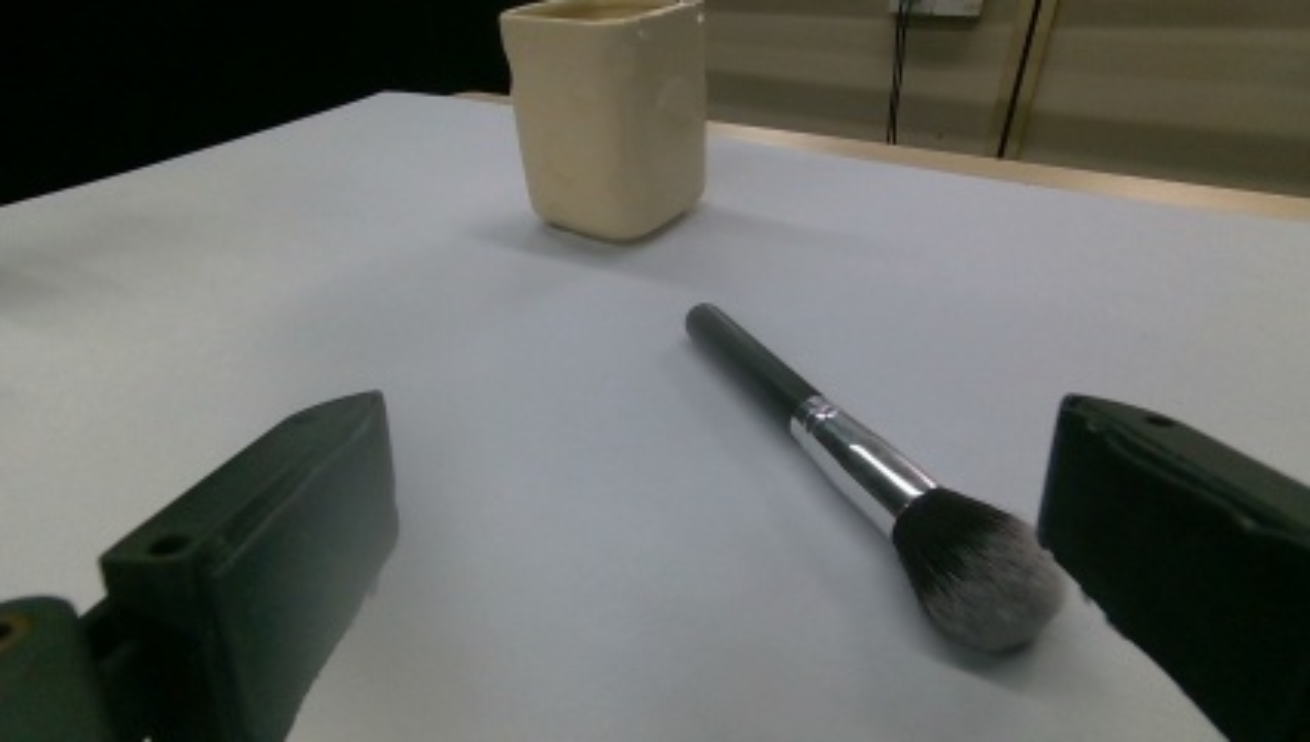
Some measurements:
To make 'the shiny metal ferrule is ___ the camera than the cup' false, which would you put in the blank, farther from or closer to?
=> farther from
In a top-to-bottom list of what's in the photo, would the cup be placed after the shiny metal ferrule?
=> no
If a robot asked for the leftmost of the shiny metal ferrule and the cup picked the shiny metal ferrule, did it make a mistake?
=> yes
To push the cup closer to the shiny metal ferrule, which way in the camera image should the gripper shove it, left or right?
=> right
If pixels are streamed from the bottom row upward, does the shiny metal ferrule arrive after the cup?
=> no
